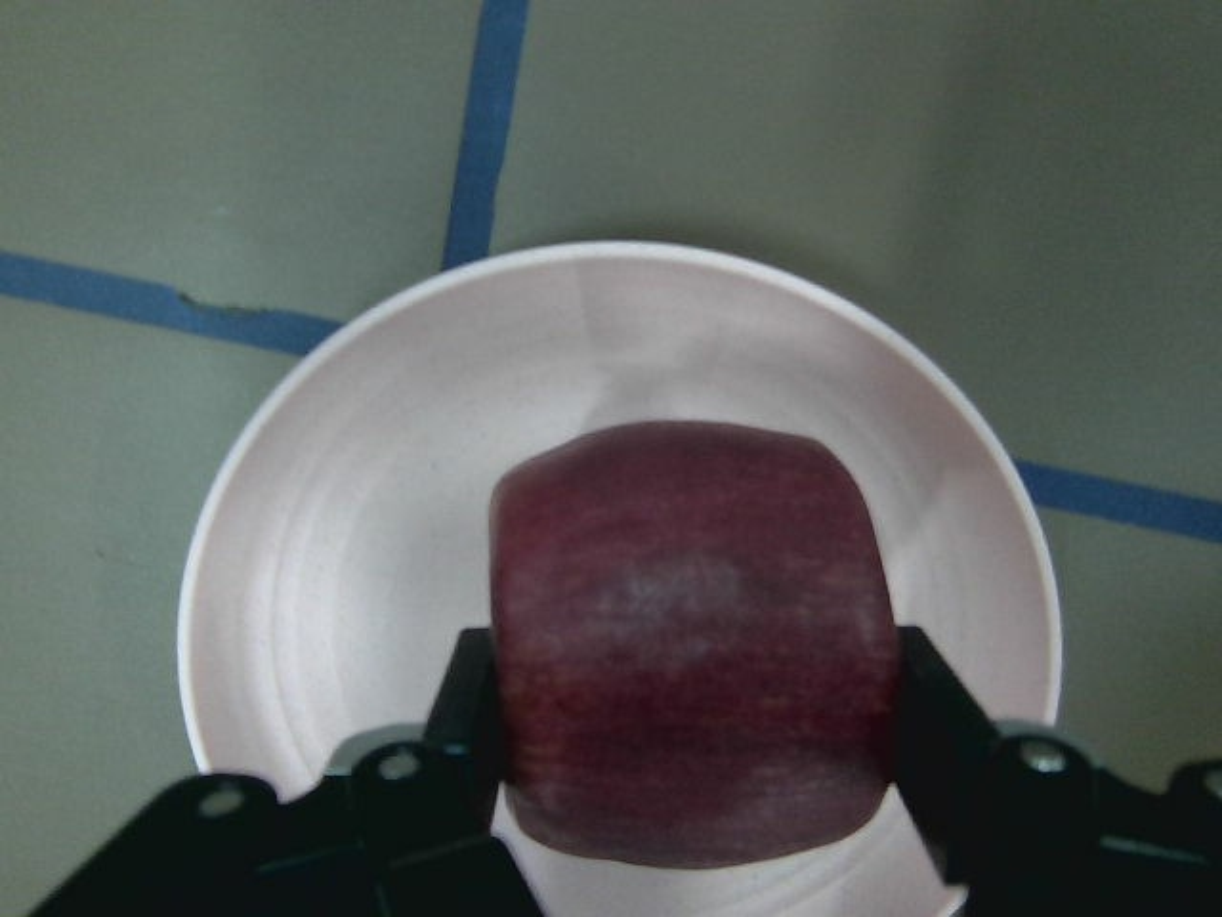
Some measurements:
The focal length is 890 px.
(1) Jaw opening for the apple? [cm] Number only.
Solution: 6.1
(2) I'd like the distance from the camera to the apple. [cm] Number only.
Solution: 13.1
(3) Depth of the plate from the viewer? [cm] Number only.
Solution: 21.1
